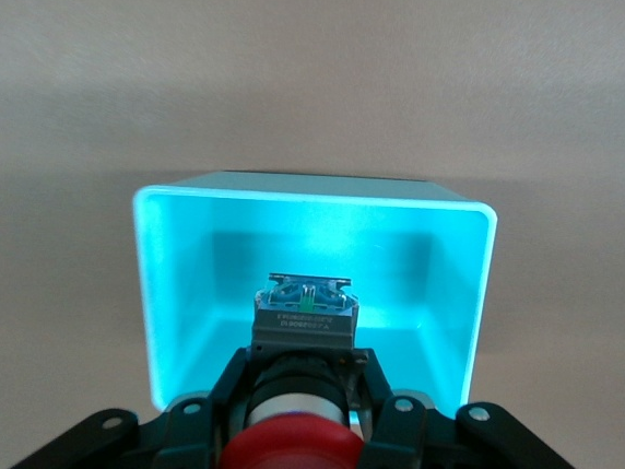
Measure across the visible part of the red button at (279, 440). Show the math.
True size ≈ 3.1 cm
Opposite edges: (231, 440), (362, 440)
Apparent size = 362 - 231 = 131 px
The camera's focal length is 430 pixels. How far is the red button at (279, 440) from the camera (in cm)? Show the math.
Depth = focal length · true size / apparent size = 430 · 3.1 / 131 = 10.2 cm
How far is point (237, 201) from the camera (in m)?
0.241
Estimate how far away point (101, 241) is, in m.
0.250
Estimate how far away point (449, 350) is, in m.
0.208
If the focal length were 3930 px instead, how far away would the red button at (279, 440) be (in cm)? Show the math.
Depth = focal length · true size / apparent size = 3930 · 3.1 / 131 = 93.0 cm
